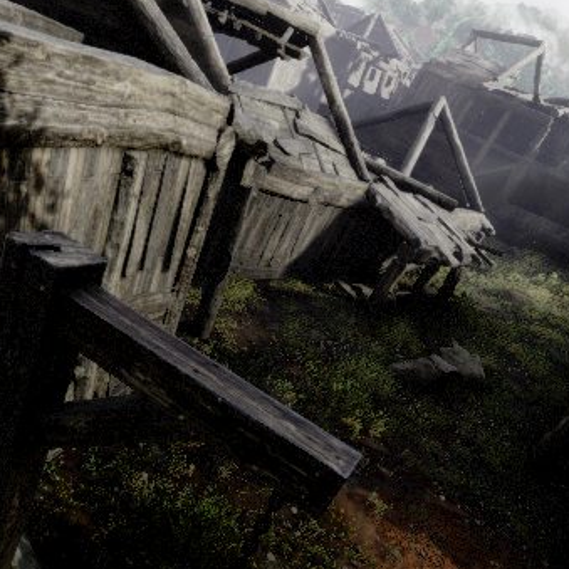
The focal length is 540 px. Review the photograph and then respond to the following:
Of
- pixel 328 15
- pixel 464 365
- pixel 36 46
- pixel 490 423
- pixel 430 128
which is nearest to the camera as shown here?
pixel 36 46

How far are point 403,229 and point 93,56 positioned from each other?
1263 centimetres

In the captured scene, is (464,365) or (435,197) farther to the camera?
(435,197)

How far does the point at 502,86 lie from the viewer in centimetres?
3446

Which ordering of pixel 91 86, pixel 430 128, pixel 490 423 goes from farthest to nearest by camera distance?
1. pixel 430 128
2. pixel 490 423
3. pixel 91 86

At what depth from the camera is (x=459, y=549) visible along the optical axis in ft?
29.2

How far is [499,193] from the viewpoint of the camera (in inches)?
1328

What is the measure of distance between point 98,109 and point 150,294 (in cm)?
332

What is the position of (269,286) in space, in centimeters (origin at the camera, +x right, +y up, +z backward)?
(-49, -10, -1549)

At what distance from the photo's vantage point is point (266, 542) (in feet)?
23.7

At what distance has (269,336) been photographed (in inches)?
504

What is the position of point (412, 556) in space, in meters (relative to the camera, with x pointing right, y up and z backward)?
(1.96, -4.26, -8.31)

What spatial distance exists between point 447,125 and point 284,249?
12778 millimetres

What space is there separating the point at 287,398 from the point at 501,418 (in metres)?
6.27

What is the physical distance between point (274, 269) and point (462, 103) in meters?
26.6

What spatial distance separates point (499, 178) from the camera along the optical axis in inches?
1409

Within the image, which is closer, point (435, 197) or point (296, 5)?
point (435, 197)

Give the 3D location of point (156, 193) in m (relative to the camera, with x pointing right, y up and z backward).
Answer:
(-1.67, 1.15, -6.92)

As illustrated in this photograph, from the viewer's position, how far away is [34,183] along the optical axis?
4659mm

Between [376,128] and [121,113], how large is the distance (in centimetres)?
2326

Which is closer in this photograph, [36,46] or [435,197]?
[36,46]

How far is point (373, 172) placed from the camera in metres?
20.1

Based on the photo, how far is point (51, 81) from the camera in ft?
14.4
